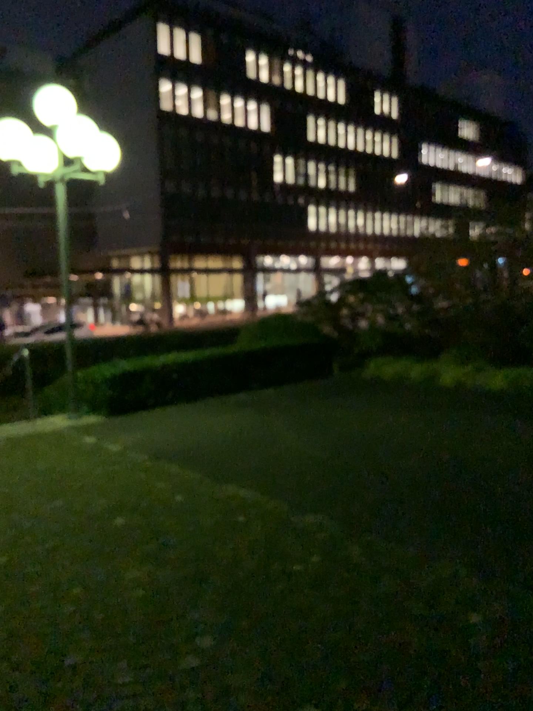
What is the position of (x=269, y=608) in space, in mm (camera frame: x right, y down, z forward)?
(19, 1285, 2975)

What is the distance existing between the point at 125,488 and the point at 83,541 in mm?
1042

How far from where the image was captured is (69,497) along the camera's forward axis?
15.5 ft

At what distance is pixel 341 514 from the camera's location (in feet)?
13.8

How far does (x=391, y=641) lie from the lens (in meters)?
2.66

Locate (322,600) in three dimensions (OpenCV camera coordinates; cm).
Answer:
(29, 127, 305)

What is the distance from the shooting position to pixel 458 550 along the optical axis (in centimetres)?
359

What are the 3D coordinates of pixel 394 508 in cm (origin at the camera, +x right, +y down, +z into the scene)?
(92, 114, 428)

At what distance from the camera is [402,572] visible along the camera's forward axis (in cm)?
331

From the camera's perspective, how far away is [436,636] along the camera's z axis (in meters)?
2.69

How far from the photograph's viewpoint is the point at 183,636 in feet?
9.03

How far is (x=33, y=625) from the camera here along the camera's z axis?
2.89m

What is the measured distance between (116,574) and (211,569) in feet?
1.73

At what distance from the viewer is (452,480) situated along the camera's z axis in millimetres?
4820
